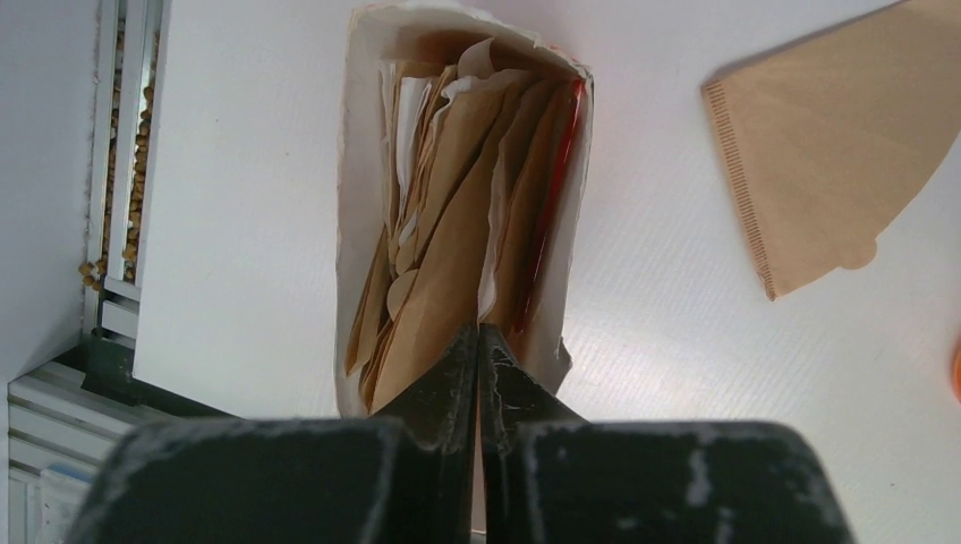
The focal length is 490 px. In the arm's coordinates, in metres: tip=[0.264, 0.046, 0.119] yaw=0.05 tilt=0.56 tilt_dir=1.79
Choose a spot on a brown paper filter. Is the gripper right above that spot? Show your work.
Brown paper filter: pixel (835, 116)
Spot straight below the gripper: (502, 240)
Offset right in the image ≈ 0.149 m
Offset up in the image ≈ 0.062 m
Image right, in the arm's axes = (cos(yaw), sin(yaw)) = (cos(0.05), sin(0.05)) = (0.999, 0.050)
Image up, in the arm's axes = (-sin(yaw), cos(yaw)) = (-0.050, 0.999)
Move = offset right × image right + offset up × image up = 0.149 × (0.999, 0.050) + 0.062 × (-0.050, 0.999) = (0.146, 0.069) m
Target = tip + move = (0.264, 0.046) + (0.146, 0.069) = (0.410, 0.115) m
Length of the move = √(0.146² + 0.069²) = 0.161 m
Lined up (within 0.02 m)? 0.161 ≥ 0.02, so no
